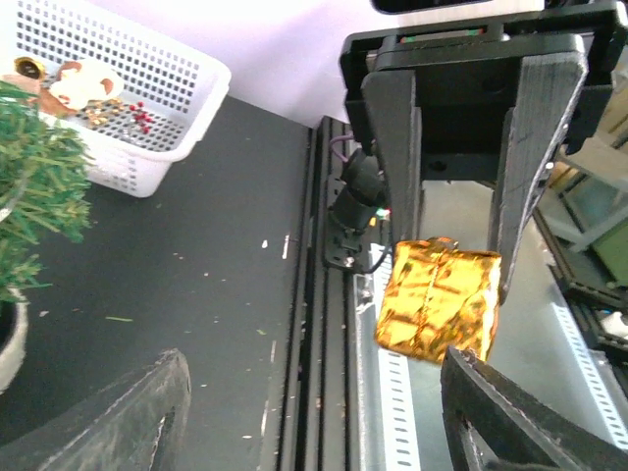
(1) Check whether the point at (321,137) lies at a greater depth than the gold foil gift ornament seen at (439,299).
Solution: yep
